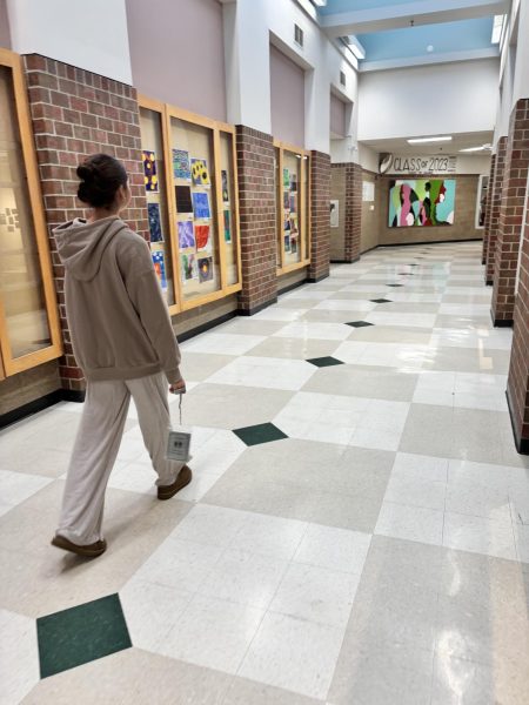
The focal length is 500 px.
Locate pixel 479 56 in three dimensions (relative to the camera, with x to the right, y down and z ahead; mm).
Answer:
(4036, -5562, 9484)

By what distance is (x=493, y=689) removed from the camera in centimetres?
123

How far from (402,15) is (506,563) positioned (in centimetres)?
760

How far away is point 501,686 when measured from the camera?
4.04 ft

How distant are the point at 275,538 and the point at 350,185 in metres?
9.80

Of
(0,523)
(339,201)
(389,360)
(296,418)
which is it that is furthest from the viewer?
(339,201)

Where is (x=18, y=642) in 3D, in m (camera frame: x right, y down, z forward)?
(-0.69, 0.81, 1.41)

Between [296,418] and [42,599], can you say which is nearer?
[42,599]

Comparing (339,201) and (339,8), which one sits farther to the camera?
(339,201)

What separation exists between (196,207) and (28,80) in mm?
2124

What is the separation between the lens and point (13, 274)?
2.84 metres

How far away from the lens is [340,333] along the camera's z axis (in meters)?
4.86

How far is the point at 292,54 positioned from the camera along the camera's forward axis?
663 centimetres

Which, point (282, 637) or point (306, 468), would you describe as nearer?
point (282, 637)

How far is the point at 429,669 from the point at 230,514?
2.96 ft

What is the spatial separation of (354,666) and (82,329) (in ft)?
4.16

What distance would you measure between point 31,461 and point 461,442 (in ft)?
6.98

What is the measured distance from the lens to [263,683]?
4.13ft

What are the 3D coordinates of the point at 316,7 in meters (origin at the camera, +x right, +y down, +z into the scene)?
(0.75, -4.94, 7.22)

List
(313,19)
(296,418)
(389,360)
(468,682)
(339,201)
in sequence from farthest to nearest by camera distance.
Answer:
(339,201) > (313,19) > (389,360) > (296,418) > (468,682)

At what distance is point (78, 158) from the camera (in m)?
3.04

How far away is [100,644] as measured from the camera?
54.7 inches

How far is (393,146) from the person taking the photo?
41.2ft
